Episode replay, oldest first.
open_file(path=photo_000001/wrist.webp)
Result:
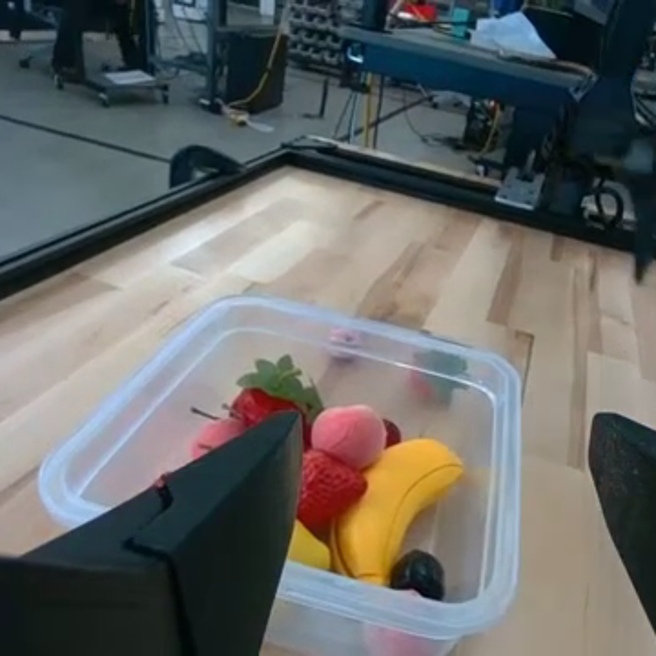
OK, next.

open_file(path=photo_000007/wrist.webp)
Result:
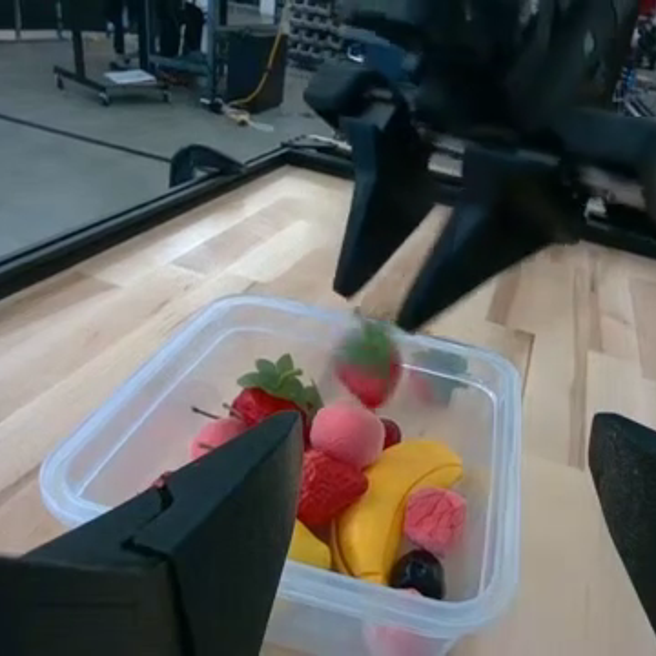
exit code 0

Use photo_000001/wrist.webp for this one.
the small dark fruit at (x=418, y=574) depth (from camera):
267 mm
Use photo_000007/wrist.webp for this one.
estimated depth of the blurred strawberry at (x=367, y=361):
334 mm
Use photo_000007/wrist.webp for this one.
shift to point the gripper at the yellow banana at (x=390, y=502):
Left by 13 mm; down by 120 mm
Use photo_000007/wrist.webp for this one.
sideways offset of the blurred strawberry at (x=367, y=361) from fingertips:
Left by 27 mm
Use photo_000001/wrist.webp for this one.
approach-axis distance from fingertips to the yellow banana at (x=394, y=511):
145 mm
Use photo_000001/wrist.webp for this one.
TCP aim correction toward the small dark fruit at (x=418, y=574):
Left by 0 mm; down by 138 mm
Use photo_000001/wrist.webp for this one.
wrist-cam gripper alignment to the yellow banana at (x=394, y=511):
Left by 11 mm; down by 124 mm
